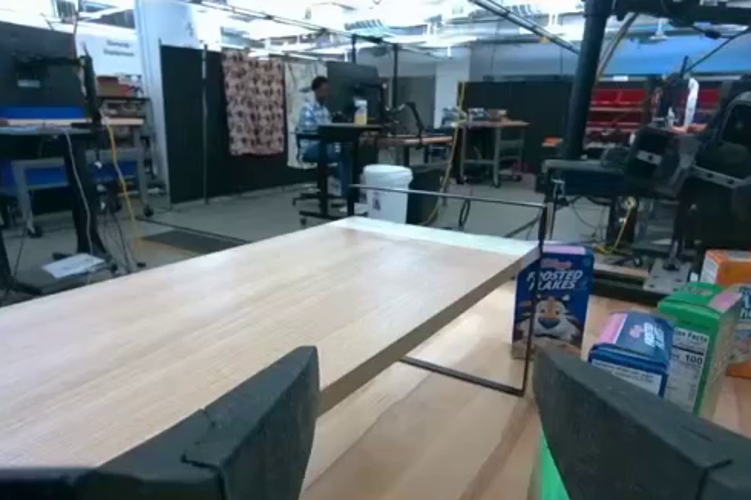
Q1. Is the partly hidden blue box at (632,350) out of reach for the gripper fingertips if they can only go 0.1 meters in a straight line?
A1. yes

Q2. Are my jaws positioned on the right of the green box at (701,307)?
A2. no

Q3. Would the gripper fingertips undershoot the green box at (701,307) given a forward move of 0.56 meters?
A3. no

